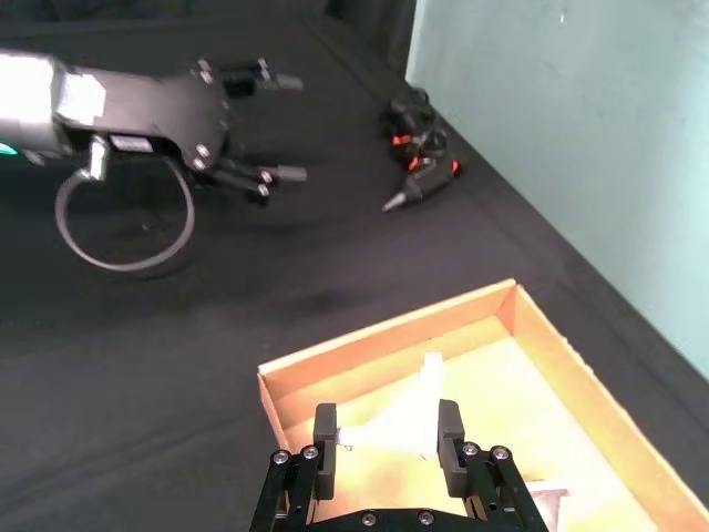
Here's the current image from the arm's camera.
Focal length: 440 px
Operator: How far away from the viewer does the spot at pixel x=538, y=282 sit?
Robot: The camera is 15.3 inches from the spot at pixel x=538, y=282.
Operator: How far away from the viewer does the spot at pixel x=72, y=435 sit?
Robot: The camera is 9.9 inches from the spot at pixel x=72, y=435.
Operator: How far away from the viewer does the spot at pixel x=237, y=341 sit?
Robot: The camera is 12.0 inches from the spot at pixel x=237, y=341.
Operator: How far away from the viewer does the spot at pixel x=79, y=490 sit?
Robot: The camera is 9.3 inches from the spot at pixel x=79, y=490.
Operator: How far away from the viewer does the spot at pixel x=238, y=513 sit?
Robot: The camera is 9.4 inches from the spot at pixel x=238, y=513.
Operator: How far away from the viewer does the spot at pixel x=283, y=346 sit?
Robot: The camera is 12.2 inches from the spot at pixel x=283, y=346.
